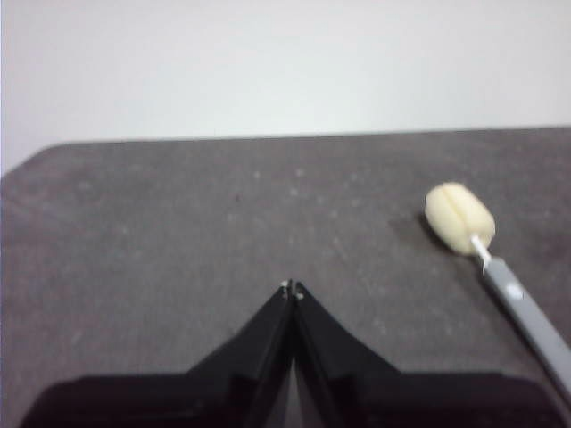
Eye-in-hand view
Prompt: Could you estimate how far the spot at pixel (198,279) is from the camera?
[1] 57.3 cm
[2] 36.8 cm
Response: [2]

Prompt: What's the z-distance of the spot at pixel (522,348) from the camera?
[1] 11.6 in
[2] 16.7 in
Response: [1]

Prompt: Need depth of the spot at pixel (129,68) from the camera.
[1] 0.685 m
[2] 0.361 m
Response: [1]

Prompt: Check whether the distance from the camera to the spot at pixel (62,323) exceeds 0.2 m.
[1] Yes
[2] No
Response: [1]

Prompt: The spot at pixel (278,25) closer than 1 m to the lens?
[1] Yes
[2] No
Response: [1]

